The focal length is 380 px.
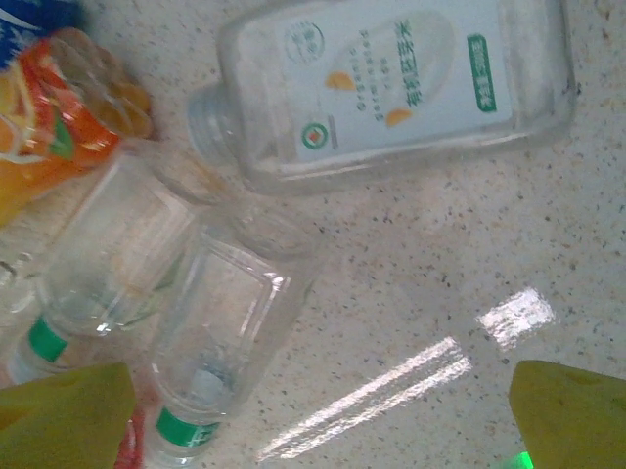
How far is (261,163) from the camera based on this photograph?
17.1 cm

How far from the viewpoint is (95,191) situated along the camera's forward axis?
0.181 meters

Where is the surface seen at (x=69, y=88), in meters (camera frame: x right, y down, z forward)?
(-0.112, -0.069, 0.174)

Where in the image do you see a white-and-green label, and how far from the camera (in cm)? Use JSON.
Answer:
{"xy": [392, 87], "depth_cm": 15.4}

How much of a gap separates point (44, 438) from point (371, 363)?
183 millimetres

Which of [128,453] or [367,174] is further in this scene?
[128,453]

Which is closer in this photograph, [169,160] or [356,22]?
[356,22]

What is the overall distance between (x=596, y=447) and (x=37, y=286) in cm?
23.3

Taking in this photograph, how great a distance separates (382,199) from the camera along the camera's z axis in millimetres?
211

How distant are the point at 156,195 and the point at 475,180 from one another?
6.29 inches

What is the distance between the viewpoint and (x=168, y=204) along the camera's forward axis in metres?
0.176

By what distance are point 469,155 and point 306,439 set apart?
19.3cm

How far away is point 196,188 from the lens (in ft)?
0.720

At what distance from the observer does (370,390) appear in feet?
0.743

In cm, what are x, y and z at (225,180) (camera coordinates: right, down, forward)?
(-5.3, -3.5, 22.9)

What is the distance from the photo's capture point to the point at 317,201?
0.718ft

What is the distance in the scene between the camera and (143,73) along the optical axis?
230 millimetres

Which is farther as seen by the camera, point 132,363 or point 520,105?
point 132,363
